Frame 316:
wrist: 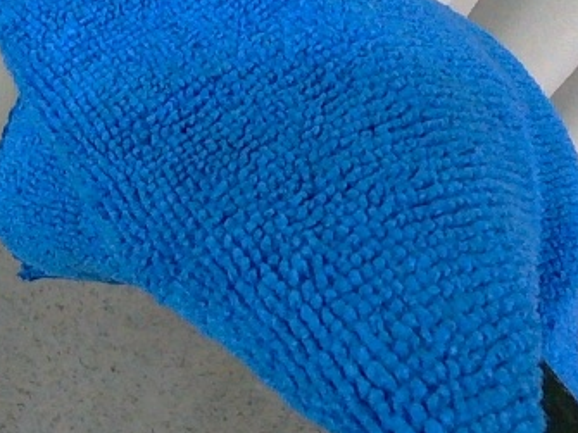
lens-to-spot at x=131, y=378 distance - 0.46 metres
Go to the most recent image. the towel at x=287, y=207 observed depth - 0.08 metres
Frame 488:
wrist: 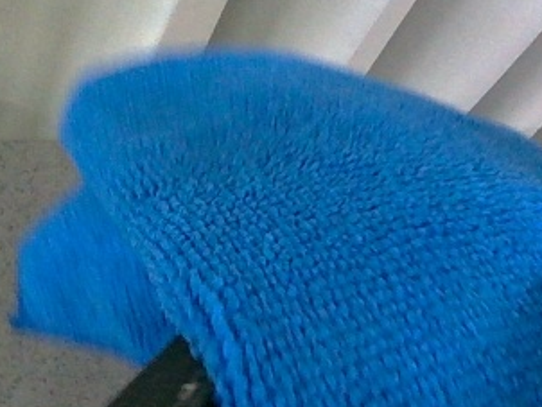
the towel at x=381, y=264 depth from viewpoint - 0.09 metres
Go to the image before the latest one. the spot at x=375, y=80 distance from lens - 0.09 metres
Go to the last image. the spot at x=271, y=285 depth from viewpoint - 0.09 metres
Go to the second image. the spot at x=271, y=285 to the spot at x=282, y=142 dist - 0.03 metres
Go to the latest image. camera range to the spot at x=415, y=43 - 0.63 metres
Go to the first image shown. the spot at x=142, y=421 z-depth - 0.44 metres
